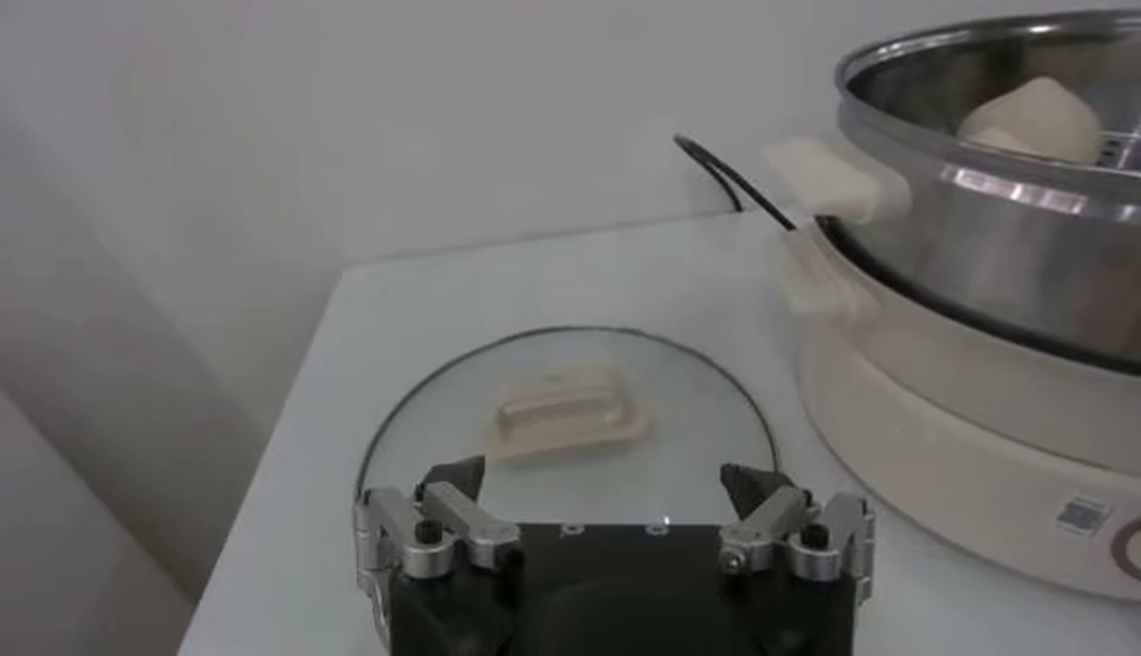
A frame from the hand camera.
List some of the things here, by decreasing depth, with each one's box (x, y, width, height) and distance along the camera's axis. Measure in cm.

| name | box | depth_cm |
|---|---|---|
| black power cord | [674, 134, 123, 98] | 52.6 |
| glass pot lid | [357, 326, 422, 198] | 36.9 |
| white electric cooker | [784, 221, 357, 378] | 26.3 |
| stainless steel steamer pot | [825, 11, 316, 363] | 22.0 |

